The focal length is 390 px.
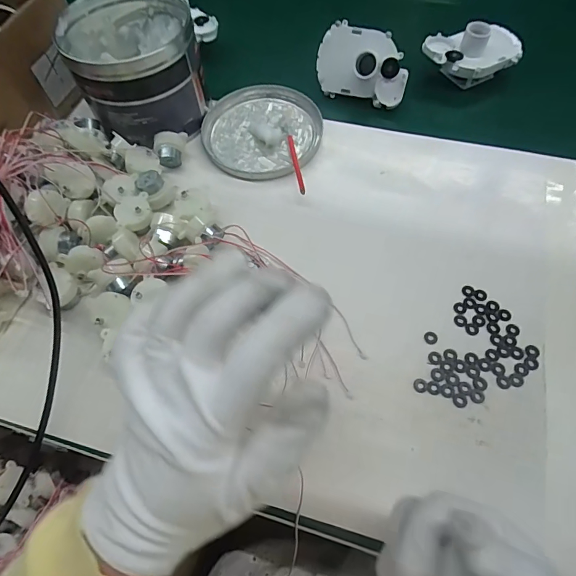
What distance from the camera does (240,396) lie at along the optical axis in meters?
0.171

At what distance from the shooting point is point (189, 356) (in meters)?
0.177

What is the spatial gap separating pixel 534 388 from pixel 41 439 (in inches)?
14.55

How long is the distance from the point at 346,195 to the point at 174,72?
0.669 ft

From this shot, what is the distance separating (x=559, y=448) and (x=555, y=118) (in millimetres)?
728

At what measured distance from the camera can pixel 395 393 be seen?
303 mm

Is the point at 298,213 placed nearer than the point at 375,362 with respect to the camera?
No

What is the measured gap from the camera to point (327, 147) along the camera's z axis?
424 millimetres

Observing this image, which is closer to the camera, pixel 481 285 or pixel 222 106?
pixel 481 285

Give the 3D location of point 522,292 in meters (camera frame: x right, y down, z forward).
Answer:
(0.201, 0.004, 0.337)

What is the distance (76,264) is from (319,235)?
0.721 feet

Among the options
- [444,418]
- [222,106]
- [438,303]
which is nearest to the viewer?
[444,418]

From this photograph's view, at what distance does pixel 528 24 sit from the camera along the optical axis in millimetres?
740

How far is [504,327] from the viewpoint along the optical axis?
322 millimetres

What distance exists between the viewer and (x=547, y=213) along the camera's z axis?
1.209ft

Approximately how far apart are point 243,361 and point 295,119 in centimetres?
35.0

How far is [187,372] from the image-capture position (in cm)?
17.5

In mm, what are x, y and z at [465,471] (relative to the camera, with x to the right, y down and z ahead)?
(124, 127, 273)

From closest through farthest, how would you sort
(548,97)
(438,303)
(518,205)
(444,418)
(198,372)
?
(198,372)
(444,418)
(438,303)
(518,205)
(548,97)

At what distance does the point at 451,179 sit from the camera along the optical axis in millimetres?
392

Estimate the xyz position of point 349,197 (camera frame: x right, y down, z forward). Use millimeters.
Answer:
(62, -91, 395)

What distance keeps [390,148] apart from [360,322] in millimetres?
200
